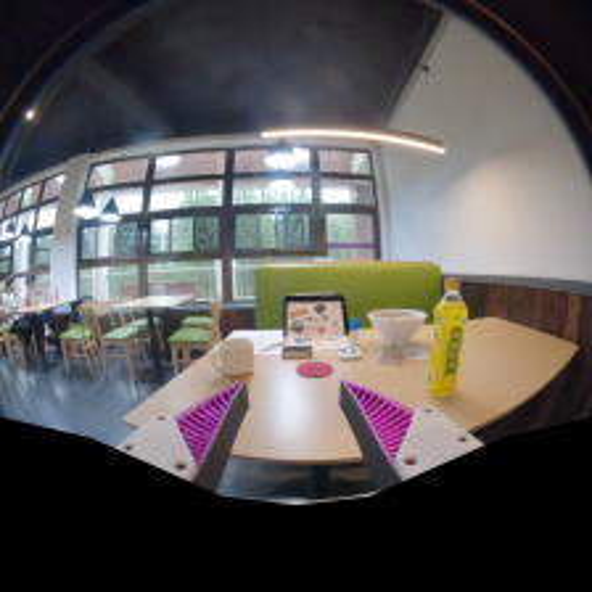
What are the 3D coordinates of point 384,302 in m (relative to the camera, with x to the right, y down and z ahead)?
(0.568, 0.051, 1.435)

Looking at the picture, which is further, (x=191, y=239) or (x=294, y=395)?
(x=191, y=239)

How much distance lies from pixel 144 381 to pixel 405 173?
3.671 metres

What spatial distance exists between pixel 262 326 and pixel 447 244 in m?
1.668

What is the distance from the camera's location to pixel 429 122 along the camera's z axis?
4.700 ft

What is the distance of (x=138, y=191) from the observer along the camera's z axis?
105.27 inches

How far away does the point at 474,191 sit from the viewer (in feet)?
3.814

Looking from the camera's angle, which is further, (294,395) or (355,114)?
(355,114)

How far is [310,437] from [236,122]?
3.584 m

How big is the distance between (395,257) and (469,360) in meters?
2.689

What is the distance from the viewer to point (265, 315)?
1434mm

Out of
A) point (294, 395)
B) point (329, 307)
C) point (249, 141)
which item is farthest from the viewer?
point (249, 141)

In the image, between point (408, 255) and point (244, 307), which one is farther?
point (244, 307)

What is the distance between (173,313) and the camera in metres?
2.774

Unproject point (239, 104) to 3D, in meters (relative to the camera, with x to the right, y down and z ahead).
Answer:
(-0.752, -2.457, 2.119)

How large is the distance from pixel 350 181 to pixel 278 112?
1.523 m

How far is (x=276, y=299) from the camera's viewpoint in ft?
4.696

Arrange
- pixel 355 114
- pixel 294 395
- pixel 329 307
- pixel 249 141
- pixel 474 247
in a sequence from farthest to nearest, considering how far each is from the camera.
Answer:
pixel 249 141, pixel 355 114, pixel 474 247, pixel 329 307, pixel 294 395

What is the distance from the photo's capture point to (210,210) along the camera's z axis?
120.38 inches

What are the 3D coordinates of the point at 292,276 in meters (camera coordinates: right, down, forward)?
(-0.034, -0.115, 1.427)

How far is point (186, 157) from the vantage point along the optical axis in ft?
9.283

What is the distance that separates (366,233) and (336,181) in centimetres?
93.0

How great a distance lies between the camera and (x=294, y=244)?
330.6 cm
